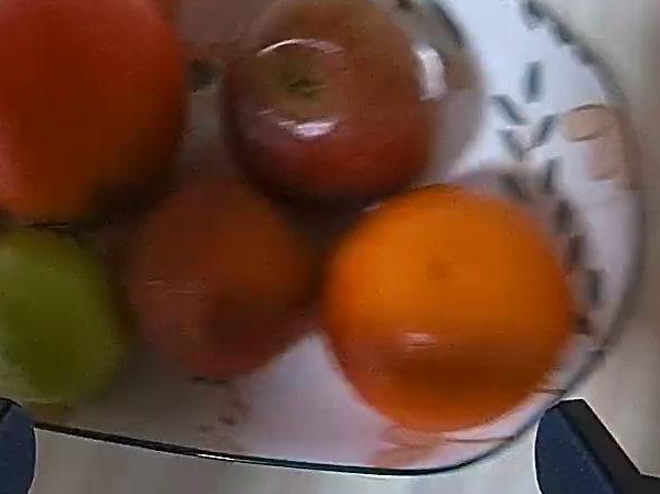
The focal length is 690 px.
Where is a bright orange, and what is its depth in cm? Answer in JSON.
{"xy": [448, 304], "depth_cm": 15.2}
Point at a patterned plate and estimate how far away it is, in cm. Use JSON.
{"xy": [597, 145], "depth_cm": 18.7}
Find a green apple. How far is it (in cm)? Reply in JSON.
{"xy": [38, 315], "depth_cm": 17.9}
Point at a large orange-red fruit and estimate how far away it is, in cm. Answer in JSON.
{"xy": [65, 89], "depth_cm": 17.4}
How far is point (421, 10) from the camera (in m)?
0.21
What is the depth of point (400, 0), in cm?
21.4
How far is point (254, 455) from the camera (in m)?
0.18
